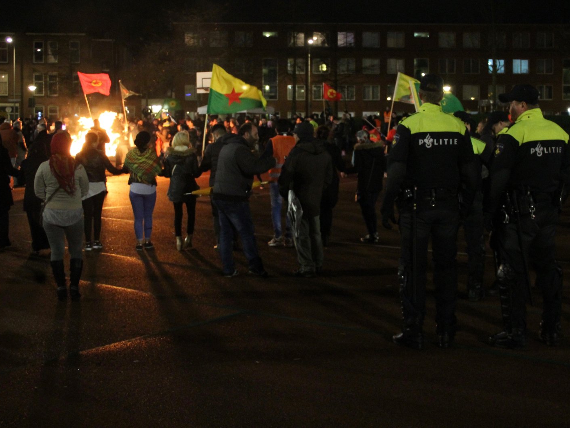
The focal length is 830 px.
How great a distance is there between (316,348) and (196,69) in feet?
232

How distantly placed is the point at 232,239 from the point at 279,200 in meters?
2.50

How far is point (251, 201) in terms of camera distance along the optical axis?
18.4 m

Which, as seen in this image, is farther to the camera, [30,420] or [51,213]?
[51,213]

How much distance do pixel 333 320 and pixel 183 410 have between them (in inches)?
102

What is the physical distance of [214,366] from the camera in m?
6.00

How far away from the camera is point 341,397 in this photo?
17.4ft

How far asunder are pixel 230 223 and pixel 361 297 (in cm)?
197

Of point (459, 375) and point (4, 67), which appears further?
point (4, 67)

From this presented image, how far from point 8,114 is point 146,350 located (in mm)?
64602

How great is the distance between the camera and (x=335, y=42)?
77.8m

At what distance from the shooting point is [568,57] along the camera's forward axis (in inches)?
2535

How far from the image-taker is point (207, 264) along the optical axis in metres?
10.4

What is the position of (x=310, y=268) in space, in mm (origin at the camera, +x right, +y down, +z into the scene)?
(291, 632, 9558)

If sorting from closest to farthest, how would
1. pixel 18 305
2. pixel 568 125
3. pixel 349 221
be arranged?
pixel 18 305, pixel 349 221, pixel 568 125

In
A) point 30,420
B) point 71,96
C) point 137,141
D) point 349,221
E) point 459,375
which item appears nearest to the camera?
point 30,420

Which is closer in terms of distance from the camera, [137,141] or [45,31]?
[137,141]

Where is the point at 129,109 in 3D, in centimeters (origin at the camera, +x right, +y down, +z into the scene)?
(-1434, -963, 7594)

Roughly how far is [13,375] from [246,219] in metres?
4.16

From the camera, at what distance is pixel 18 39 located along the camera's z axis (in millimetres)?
74541

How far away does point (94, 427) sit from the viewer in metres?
4.80

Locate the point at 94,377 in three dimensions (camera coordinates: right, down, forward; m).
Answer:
(-1.33, 1.14, 5.77)

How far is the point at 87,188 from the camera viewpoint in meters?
8.65
